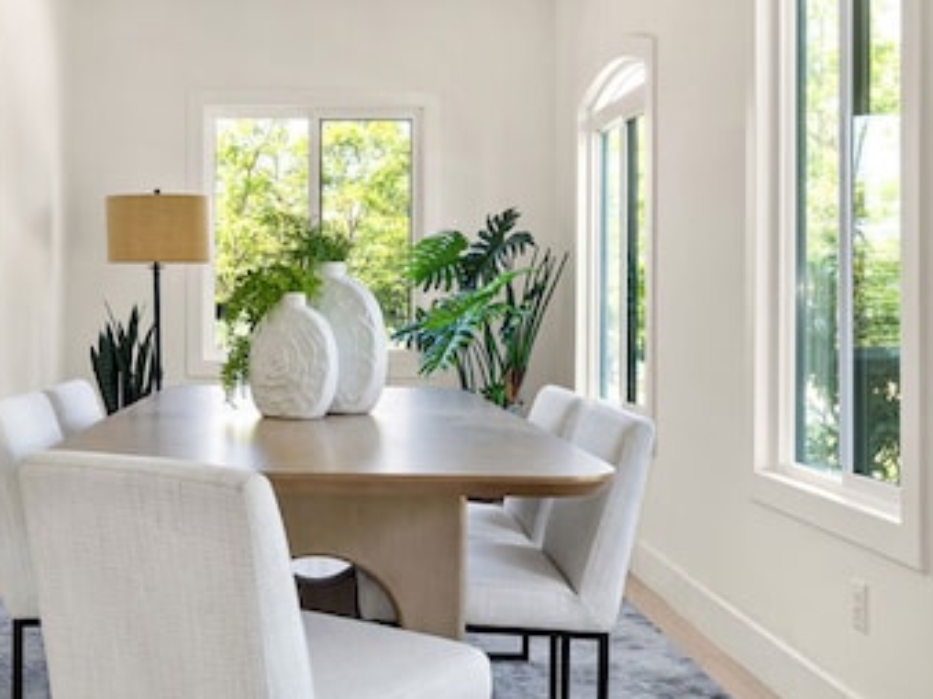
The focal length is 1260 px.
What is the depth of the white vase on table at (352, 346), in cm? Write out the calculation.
Opposite edges: (342, 263), (364, 414)
Actual span ≈ 34.4 cm
Span in pixels = sqrt((364 - 342)^2 + (414 - 263)^2) = 153 px
Distance from the camera = focal length * actual span / span in pixels = 1260 * 34.4 / 153 = 283.3 cm
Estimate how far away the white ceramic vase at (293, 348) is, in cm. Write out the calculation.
Opposite edges: (293, 293), (293, 419)
Actual span ≈ 26.8 cm
Span in pixels = 419 - 293 = 126 px
Distance from the camera = focal length * actual span / span in pixels = 1260 * 26.8 / 126 = 268.0 cm
